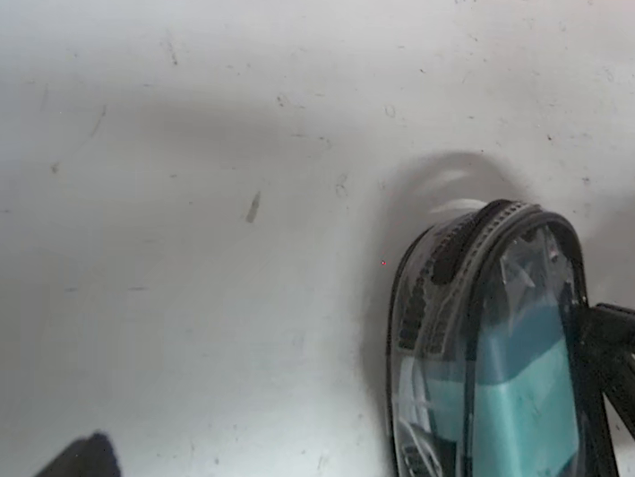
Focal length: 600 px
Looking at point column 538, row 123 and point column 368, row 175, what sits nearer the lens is point column 368, row 175.
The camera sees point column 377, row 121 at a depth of 0.20 m.
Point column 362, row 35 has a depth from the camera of 0.20 m.
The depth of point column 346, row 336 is 0.19 m.
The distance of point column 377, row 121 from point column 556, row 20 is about 0.10 m.
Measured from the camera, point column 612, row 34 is 0.25 m away.
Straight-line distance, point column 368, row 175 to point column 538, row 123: 0.08 m.
